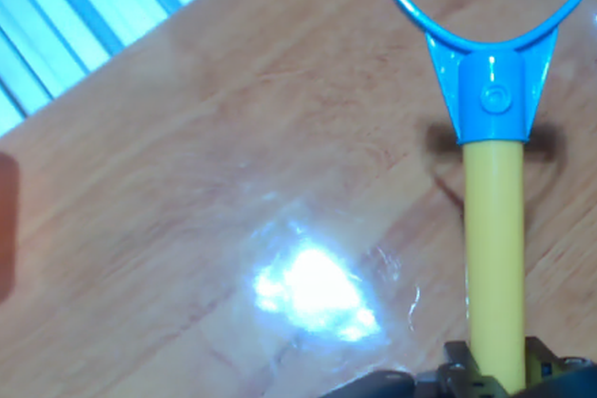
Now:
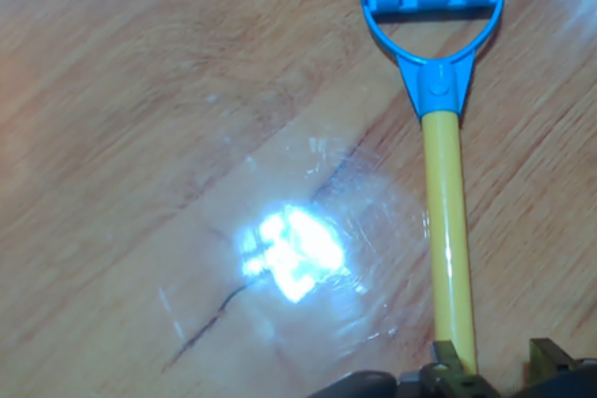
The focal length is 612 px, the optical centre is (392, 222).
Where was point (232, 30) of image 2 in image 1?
[243, 160]
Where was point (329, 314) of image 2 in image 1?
out of view
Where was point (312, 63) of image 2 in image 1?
[315, 194]
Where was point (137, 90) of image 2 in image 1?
[151, 214]
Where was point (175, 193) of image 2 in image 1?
[180, 314]
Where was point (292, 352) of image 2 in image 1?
out of view
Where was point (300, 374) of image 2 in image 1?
out of view
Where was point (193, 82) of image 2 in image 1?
[203, 208]
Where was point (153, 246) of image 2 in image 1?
[157, 364]
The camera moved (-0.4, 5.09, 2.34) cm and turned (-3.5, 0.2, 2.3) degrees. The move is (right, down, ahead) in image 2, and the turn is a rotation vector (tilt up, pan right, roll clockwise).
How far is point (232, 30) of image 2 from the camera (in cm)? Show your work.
In image 1: (243, 160)
Lens distortion: small
Corrected for the turn = (243, 160) rotated by (3.5, -0.2, -2.3) degrees = (236, 128)
Disparity in y = 128 - 30 = 98 px
Pixels from centre = 128 - 222 = -94 px
Depth = (focal length × move down - pixels from centre × move ahead) / disparity = (612 × 5.09 - (-94) × 2.34) / 98 = (3115.08 - (-219.96)) / 98 = 3335.04 / 98 = 34.0 cm
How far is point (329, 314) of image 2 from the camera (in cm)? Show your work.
In image 1: out of view, so can't triangulate
Depth ≈ 32.2 cm
